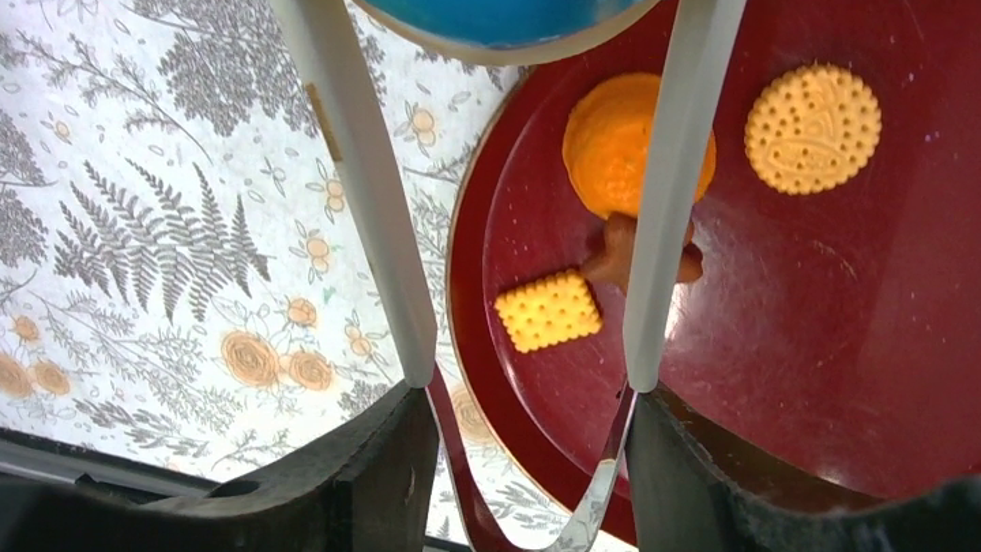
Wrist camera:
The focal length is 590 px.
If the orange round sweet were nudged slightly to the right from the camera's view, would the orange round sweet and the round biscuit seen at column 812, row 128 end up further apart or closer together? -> closer together
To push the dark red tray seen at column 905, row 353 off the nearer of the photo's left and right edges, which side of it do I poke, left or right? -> left
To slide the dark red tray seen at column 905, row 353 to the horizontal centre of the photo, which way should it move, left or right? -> left
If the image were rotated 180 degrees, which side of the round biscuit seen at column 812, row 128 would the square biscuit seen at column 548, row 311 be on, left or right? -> right
